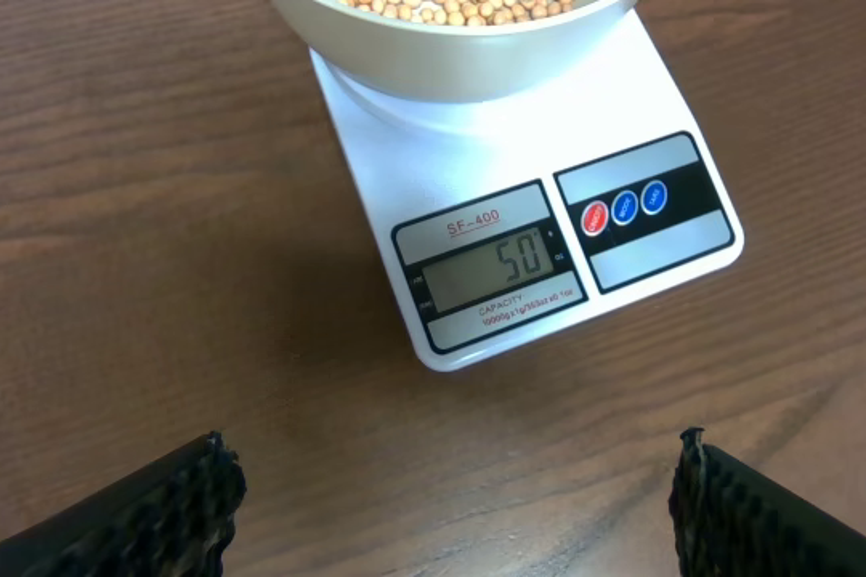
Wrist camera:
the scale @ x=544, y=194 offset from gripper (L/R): 4 cm to the right
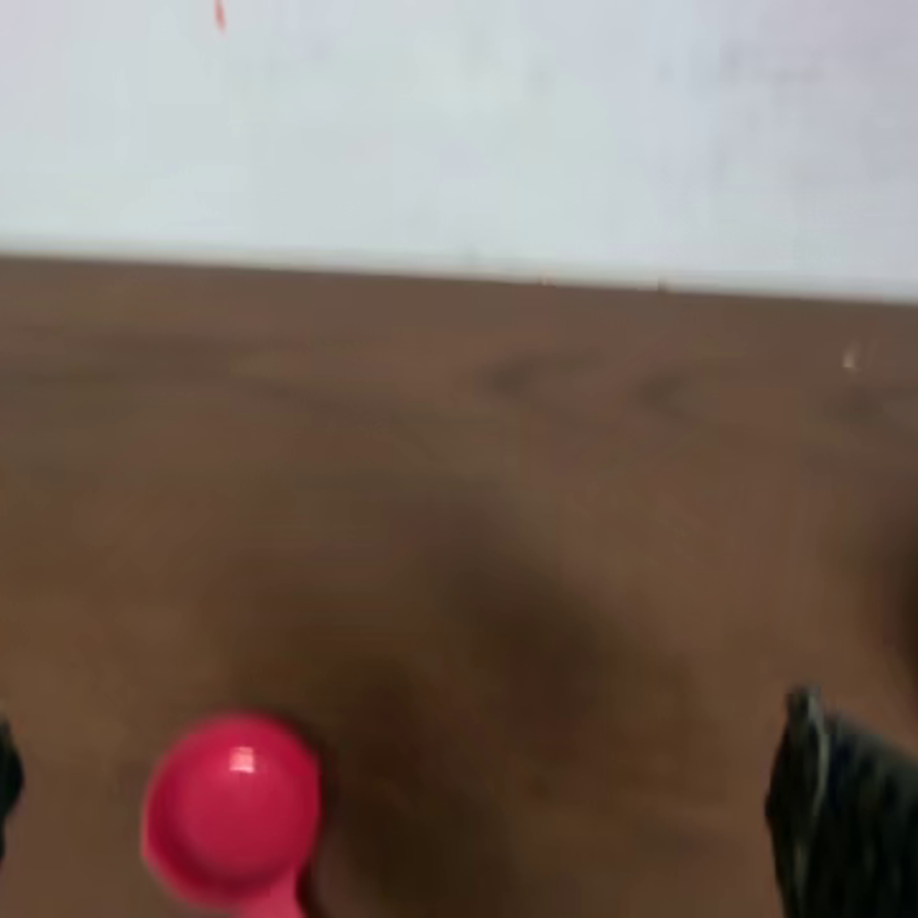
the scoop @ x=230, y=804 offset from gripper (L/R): 7 cm to the left
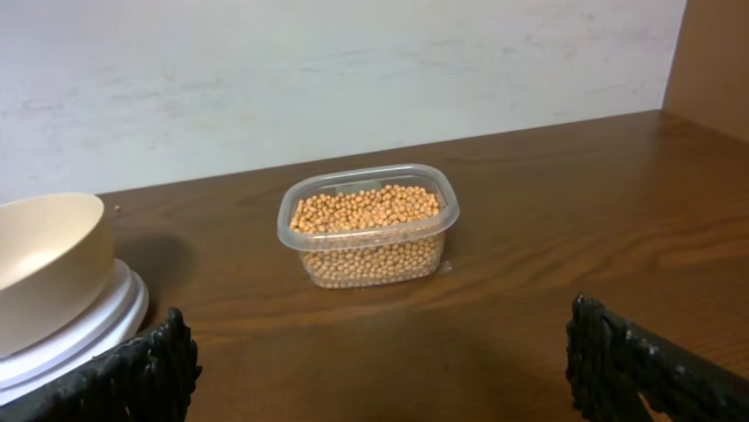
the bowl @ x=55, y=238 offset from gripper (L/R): 31 cm to the left
